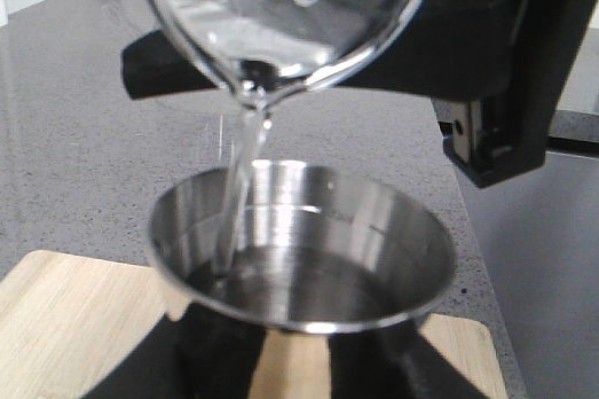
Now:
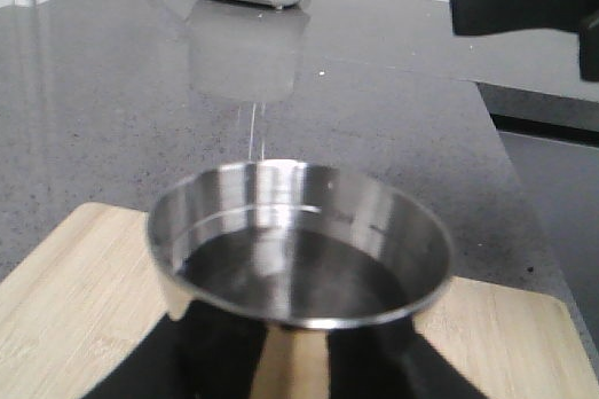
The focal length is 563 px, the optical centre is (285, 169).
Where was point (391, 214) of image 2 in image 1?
moved
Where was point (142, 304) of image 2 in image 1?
[83, 356]
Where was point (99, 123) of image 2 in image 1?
[53, 158]
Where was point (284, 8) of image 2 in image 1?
hidden
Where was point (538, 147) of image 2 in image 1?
hidden
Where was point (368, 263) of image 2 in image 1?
moved
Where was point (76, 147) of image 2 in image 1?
[29, 186]
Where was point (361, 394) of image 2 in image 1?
on the gripper
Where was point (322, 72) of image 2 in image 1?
hidden
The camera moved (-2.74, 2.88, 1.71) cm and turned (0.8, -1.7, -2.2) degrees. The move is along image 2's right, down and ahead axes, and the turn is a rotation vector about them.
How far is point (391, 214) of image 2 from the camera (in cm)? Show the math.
Match in image 1: it moved, so can't triangulate
Estimated depth ≈ 9.5 cm
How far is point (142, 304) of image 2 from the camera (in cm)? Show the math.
Match in image 1: (83, 356)
Lens distortion: small
With the camera's turn undone = (83, 356) rotated by (-0.8, 1.7, 2.2) degrees = (94, 355)
Disparity in y = 355 − 304 = 51 px
Pixels from centre = 355 − 169 = 186 px
Depth = (focal length × move down − pixels from centre × move ahead) / disparity = (563 × 2.88 − 186 × 1.71) / 51 = (1621.44 − 318.06) / 51 = 1303.38 / 51 = 25.6 cm
